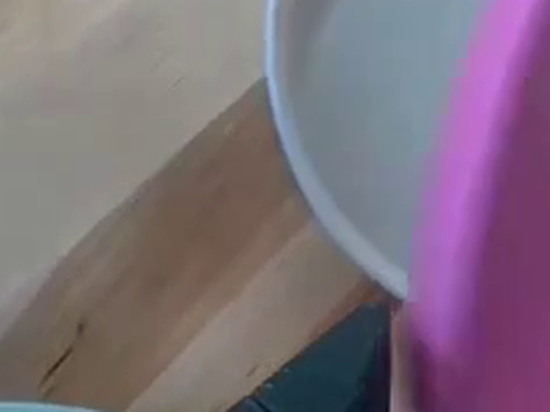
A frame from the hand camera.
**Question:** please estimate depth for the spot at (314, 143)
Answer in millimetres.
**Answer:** 254

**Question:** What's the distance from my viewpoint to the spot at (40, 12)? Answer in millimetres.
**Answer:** 237

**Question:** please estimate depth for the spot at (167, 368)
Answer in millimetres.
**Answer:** 235

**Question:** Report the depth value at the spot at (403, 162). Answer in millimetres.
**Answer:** 263

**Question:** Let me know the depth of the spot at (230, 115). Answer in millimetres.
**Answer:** 249

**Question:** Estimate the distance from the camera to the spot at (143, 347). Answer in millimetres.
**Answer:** 233

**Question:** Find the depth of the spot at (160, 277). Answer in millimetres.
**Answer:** 237

